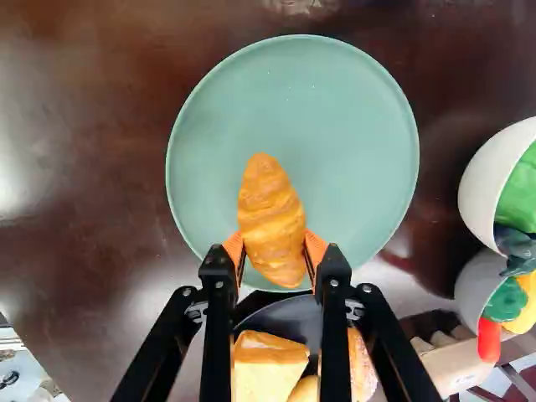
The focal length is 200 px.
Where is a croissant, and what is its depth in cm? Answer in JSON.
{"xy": [266, 205], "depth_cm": 16.6}
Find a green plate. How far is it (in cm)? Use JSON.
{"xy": [352, 126], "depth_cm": 19.7}
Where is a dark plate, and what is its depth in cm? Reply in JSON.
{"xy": [289, 318], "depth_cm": 28.3}
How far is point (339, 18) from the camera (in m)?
0.168
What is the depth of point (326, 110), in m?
0.189
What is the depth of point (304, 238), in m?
0.180
